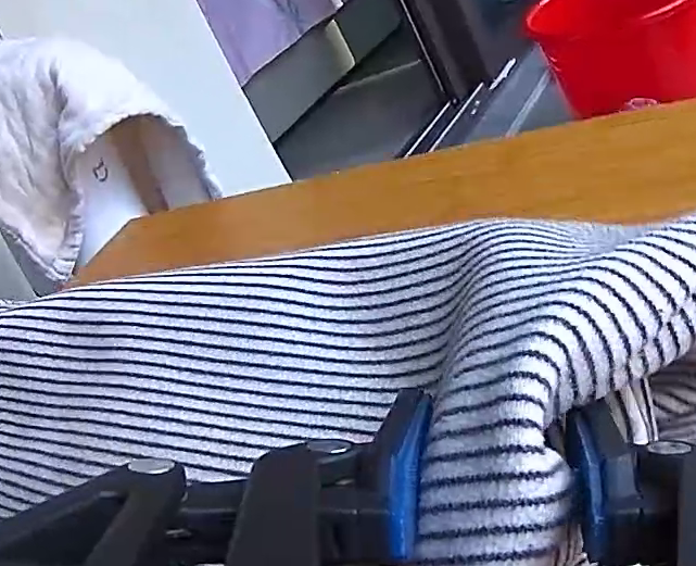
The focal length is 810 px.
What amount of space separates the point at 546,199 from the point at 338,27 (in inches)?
85.61

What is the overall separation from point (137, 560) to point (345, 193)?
15.05 inches

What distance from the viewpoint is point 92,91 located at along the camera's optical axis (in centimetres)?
55.9

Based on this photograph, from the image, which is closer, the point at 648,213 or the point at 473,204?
the point at 648,213

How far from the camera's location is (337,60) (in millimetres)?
2402

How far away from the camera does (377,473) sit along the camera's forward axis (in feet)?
0.326

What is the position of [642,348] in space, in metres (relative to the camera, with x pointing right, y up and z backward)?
(0.043, -0.010, -0.114)

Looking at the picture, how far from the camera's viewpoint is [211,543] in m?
0.090

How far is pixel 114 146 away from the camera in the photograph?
2.062ft

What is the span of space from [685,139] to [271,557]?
1.007 feet

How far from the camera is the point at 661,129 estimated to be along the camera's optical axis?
1.122 ft

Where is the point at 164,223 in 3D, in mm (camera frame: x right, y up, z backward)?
(-129, 40, -559)

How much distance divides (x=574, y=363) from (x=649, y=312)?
1.5cm

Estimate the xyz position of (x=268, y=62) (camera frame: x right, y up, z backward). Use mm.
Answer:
(-225, 589, -2146)

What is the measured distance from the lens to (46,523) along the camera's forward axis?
82 millimetres

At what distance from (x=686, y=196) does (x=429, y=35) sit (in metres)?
1.568

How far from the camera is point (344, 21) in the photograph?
7.899ft

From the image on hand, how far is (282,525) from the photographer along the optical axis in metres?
0.080
